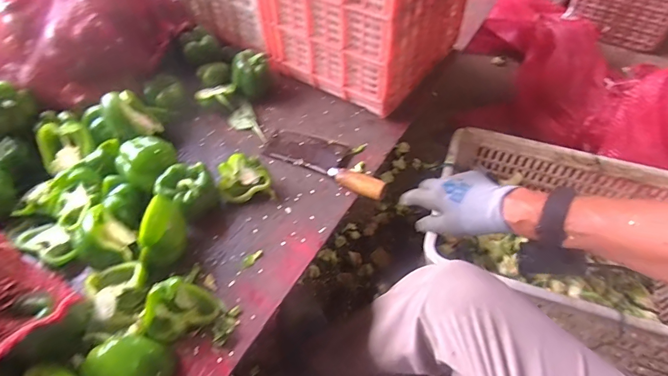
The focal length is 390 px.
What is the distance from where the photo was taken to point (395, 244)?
3.306 feet

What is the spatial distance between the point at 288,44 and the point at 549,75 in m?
0.868

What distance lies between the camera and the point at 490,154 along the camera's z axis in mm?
898

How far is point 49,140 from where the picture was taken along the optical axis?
664 millimetres

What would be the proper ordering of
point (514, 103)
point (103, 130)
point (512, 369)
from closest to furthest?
1. point (512, 369)
2. point (103, 130)
3. point (514, 103)

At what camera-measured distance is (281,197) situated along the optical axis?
683 mm

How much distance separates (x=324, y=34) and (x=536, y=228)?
0.505m

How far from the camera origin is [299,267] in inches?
22.93

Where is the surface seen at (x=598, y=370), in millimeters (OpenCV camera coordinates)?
(301, 207, 446)

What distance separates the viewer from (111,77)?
0.747m

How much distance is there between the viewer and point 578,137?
42.96 inches

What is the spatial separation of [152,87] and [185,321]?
1.575 feet

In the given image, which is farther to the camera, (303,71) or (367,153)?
(303,71)

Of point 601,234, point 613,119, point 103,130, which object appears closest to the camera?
point 601,234

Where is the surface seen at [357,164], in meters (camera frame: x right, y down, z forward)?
(0.043, -0.042, 0.710)

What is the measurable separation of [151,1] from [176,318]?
2.144 ft

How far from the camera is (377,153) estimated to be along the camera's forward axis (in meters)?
0.734

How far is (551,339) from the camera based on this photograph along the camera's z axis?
17.98 inches

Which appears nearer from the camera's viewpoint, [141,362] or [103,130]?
[141,362]

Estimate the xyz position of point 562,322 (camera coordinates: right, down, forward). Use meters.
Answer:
(0.417, 0.245, 0.717)

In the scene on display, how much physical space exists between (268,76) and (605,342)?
826 mm

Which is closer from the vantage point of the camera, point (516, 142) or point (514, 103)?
point (516, 142)

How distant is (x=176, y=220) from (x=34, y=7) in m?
0.565
